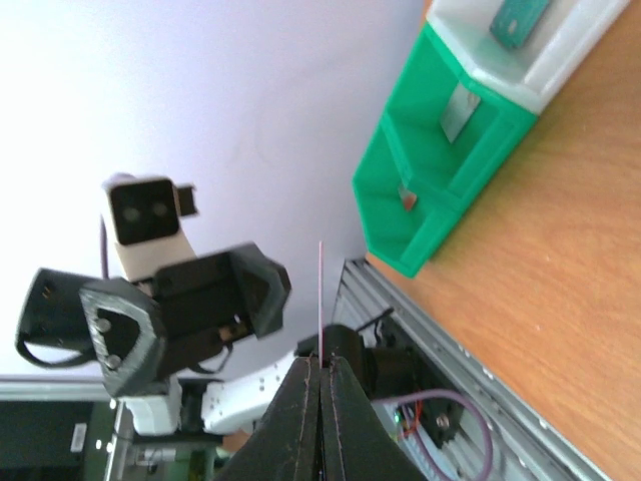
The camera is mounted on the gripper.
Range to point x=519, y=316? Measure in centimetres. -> It's 36.1 centimetres away.
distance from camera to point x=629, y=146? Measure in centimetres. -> That's 28.3 centimetres.
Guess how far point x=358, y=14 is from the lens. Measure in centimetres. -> About 64.9 centimetres.
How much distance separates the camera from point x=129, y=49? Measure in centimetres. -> That's 57.5 centimetres.
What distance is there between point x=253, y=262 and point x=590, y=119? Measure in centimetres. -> 29.2 centimetres or so.
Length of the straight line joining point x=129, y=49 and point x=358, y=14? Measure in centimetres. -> Just about 36.4 centimetres.
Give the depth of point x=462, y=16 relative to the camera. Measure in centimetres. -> Somewhere near 42.3 centimetres.
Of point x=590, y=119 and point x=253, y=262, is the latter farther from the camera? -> no
